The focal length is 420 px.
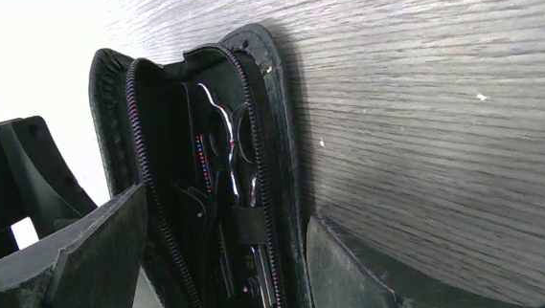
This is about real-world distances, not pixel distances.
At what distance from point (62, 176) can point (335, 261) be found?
5.89 inches

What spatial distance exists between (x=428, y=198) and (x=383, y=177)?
0.61 inches

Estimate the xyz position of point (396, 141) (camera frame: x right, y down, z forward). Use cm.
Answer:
(3.5, -0.4, 12.2)

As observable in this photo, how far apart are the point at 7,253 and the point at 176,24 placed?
0.153 metres

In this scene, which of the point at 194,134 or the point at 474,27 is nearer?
the point at 474,27

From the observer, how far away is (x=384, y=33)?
12.2cm

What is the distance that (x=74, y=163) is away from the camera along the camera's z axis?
614 mm

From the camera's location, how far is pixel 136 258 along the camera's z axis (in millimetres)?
137

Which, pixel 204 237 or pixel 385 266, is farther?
pixel 204 237

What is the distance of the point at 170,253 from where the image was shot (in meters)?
0.171

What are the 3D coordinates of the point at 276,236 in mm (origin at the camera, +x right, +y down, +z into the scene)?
(1, 30, 150)

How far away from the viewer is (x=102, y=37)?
1.235 ft

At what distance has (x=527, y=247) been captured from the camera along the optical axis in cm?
9.6

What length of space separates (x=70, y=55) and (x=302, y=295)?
493mm

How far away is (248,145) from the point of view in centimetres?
15.6

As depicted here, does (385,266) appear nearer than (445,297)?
No

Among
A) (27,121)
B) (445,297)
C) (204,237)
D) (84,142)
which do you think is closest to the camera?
(445,297)

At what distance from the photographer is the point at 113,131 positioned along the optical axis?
175 mm

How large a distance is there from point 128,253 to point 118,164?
58mm

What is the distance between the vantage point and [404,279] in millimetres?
85

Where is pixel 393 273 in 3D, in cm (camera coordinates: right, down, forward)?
(2.5, 2.5, 9.0)

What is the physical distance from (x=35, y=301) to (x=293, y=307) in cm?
10.7

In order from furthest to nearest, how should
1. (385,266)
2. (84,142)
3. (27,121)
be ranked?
1. (84,142)
2. (27,121)
3. (385,266)
